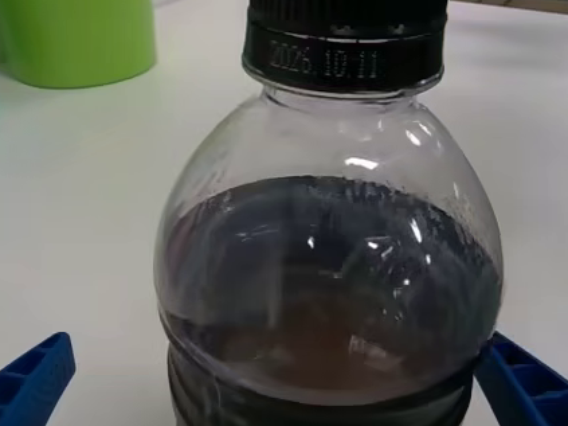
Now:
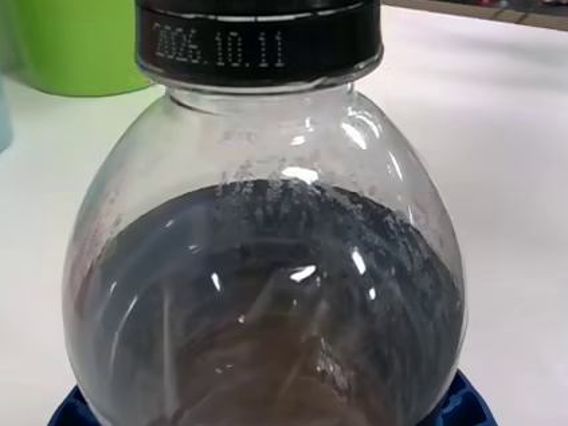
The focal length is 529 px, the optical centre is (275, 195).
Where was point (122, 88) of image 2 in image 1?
[109, 78]
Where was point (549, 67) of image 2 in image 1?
[537, 49]
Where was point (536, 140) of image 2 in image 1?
[526, 122]
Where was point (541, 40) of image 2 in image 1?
[529, 23]
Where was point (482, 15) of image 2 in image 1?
out of view
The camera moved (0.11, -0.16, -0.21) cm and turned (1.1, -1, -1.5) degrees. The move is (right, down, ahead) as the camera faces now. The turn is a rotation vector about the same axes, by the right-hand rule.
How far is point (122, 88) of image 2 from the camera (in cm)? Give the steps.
In image 1: (109, 78)
Lens distortion: small
Corrected for the turn = (109, 78) rotated by (-1.1, 1, 1.5) degrees = (123, 85)
Shift in y = 85 − 88 = -3 px, too small to triangulate
Depth ≈ 51.2 cm
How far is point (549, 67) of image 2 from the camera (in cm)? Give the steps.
In image 1: (537, 49)
Lens distortion: small
Corrected for the turn = (537, 49) rotated by (-1.1, 1, 1.5) degrees = (551, 66)
Shift in x = 551 − 549 = 2 px, too small to triangulate
Depth ≈ 59.8 cm
